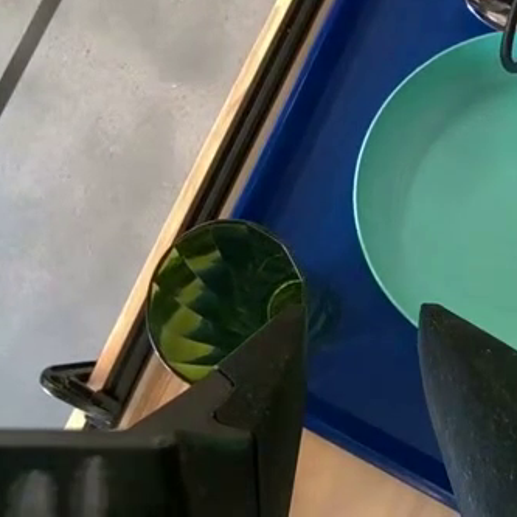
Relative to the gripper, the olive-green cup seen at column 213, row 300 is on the left.
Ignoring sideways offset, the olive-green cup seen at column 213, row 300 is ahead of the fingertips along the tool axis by 7.7 in.
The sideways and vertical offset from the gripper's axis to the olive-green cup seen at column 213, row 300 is 3.2 in left and 3.6 in down.
